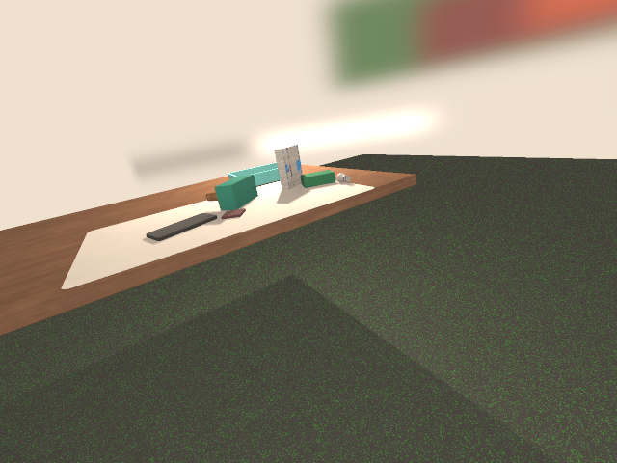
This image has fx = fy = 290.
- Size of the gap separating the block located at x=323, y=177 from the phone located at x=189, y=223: 27.5 centimetres
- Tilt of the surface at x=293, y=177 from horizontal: 90 degrees
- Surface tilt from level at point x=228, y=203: 90 degrees
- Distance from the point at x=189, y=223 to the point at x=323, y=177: 39.3 centimetres
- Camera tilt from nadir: 69 degrees
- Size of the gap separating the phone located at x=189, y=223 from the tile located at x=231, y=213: 1.5 centimetres
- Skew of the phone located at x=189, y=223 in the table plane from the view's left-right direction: 49 degrees
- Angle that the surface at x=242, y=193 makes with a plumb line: 0 degrees
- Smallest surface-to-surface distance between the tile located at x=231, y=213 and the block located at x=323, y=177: 20.9 centimetres
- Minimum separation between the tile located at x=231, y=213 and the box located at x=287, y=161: 19.7 centimetres
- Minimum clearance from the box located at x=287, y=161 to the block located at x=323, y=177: 1.3 centimetres
